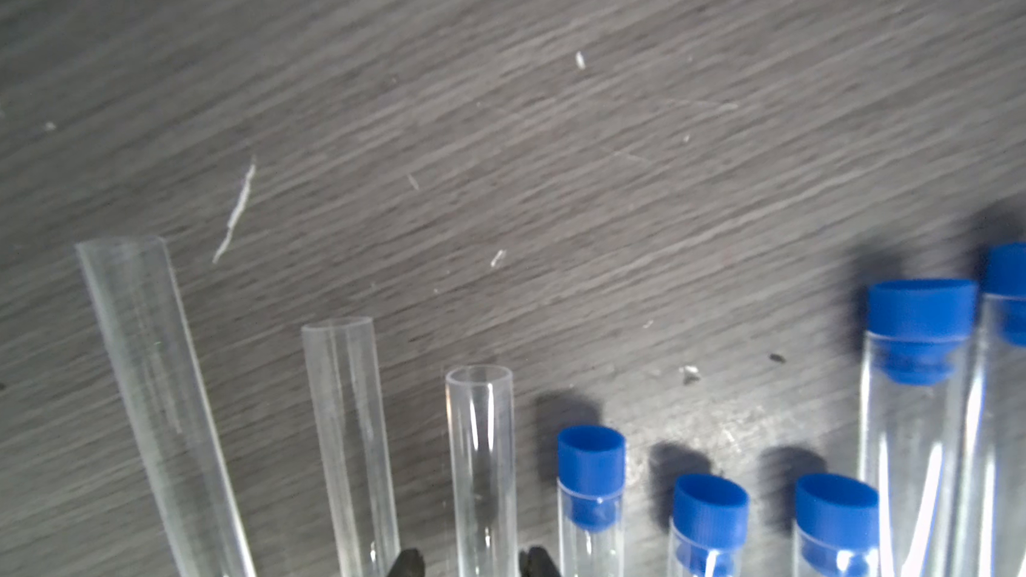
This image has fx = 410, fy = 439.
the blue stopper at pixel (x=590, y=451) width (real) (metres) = 0.014
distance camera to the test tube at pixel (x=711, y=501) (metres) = 0.092
